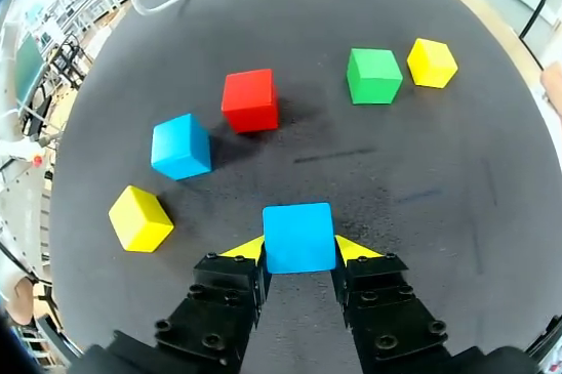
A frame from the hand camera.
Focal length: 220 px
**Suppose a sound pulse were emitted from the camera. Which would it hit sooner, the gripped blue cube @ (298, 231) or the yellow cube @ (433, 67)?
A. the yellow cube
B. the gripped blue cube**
B. the gripped blue cube

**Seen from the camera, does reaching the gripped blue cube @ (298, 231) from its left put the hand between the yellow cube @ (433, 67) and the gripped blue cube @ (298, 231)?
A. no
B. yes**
A. no

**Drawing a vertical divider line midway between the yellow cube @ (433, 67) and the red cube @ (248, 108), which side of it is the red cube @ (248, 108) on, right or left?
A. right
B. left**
B. left

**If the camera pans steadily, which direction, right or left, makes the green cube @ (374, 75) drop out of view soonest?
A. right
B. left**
B. left

